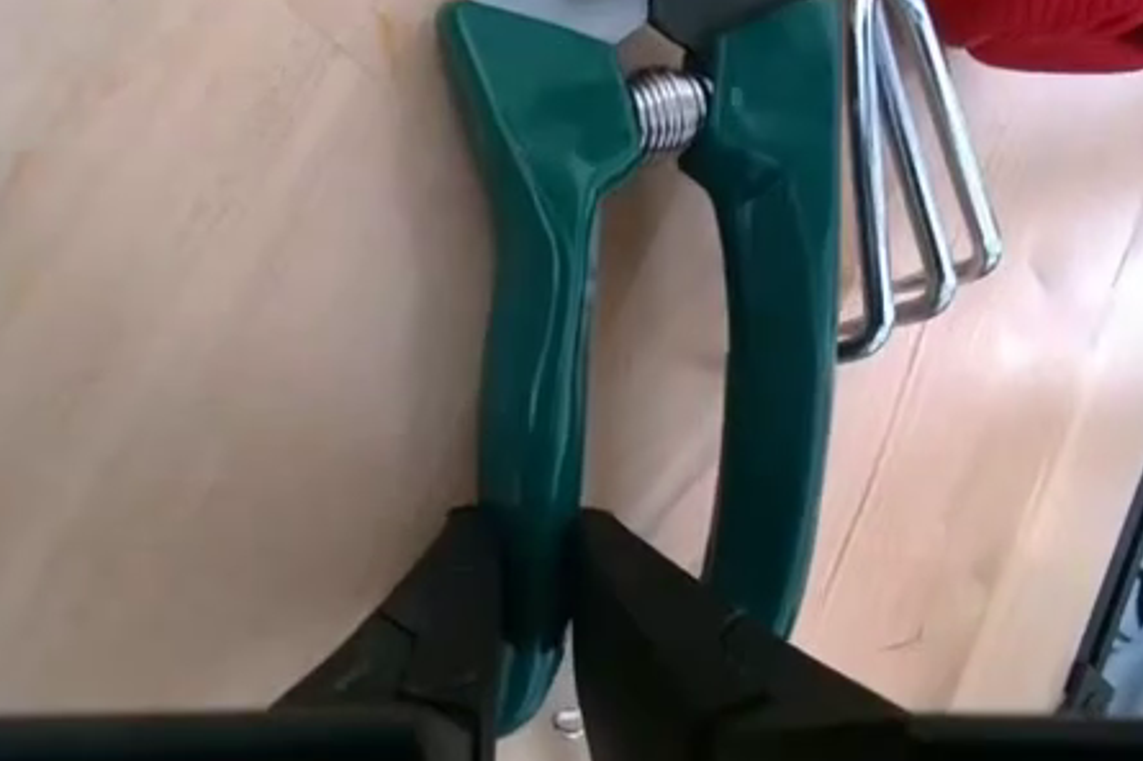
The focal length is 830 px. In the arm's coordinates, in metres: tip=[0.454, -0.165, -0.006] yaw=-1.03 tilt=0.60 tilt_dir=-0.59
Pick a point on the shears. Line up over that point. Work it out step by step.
Shears: pixel (527, 497)
Going straight down, the gripper lands at: (535, 555)
Gap right in the image ≈ -0.012 m
Gap up in the image ≈ 0.012 m
Image right, in the arm's axes = (cos(yaw), sin(yaw)) = (cos(-1.03), sin(-1.03)) = (0.515, -0.857)
Image up, in the arm's axes = (-sin(yaw), cos(yaw)) = (0.857, 0.515)
Move = gap right × image right + gap up × image up = -0.012 × (0.515, -0.857) + 0.012 × (0.857, 0.515) = (0.004, 0.016) m
New position = tip + move = (0.454, -0.165) + (0.004, 0.016) = (0.458, -0.149) m
Length of the move = √(0.004² + 0.016²) = 0.016 m
Already lined up (within 0.02 m)? 0.016 < 0.02, so yes
